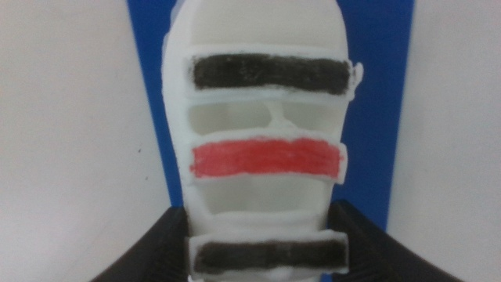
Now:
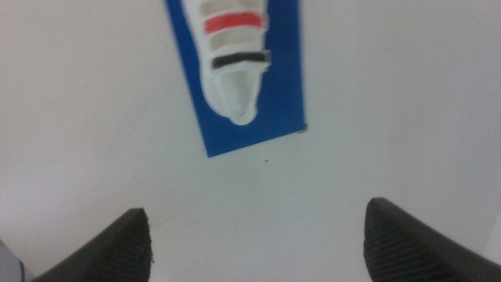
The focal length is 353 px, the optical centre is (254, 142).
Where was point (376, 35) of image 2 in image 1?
out of view
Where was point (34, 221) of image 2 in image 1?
out of view
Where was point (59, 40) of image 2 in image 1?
out of view
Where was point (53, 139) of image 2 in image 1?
out of view
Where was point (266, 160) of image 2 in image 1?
out of view
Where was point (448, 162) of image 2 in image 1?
out of view
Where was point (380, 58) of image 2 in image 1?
out of view
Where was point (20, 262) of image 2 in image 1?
out of view
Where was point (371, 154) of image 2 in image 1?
out of view
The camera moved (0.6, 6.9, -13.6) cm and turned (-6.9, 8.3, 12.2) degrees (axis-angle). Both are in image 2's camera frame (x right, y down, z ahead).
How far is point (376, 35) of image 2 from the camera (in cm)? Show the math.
In image 1: out of view, so can't triangulate
Depth by eye ≈ 31.6 cm
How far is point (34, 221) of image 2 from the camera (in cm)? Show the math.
In image 1: out of view, so can't triangulate
Depth by eye ≈ 31.8 cm
